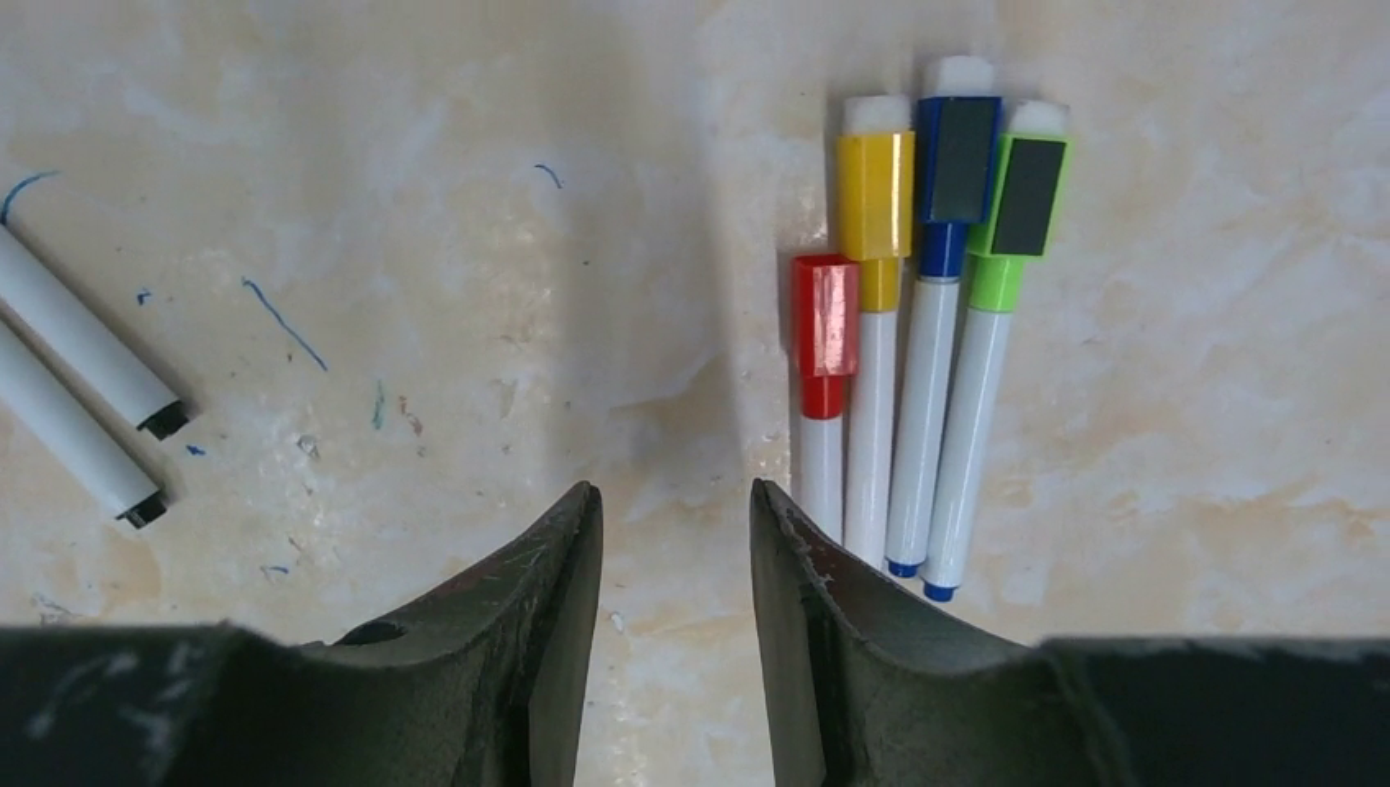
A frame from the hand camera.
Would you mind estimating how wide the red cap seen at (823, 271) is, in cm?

I'd put it at 1.3 centimeters.

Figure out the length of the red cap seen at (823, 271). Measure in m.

Looks like 0.035 meters.

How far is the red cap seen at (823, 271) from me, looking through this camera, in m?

0.141 meters or so.

